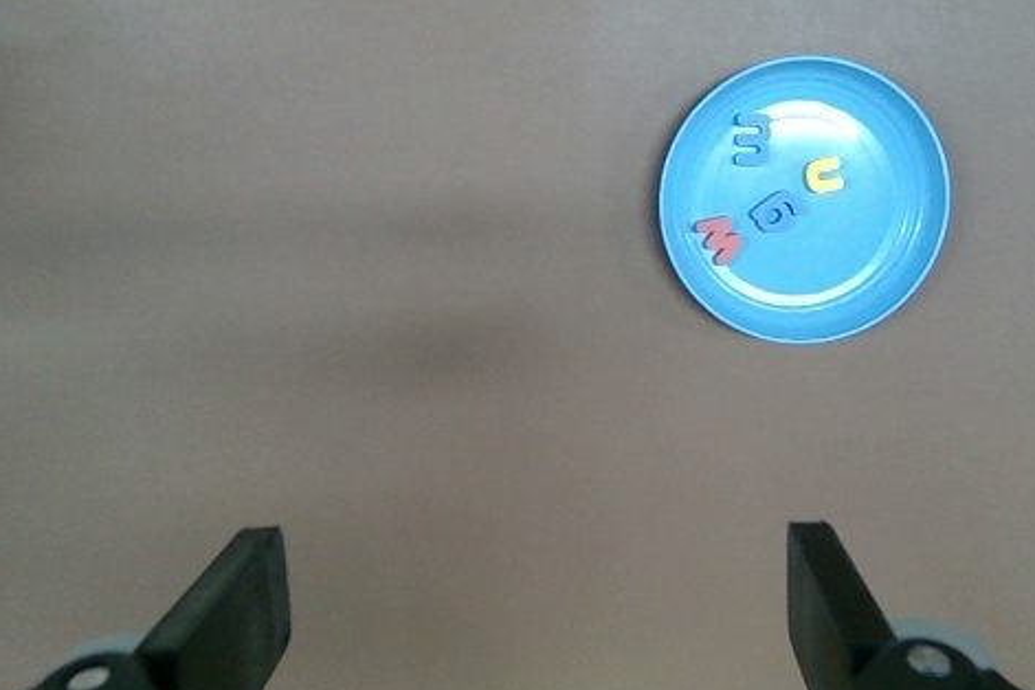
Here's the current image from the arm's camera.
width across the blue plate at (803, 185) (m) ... 0.20
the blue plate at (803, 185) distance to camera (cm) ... 60
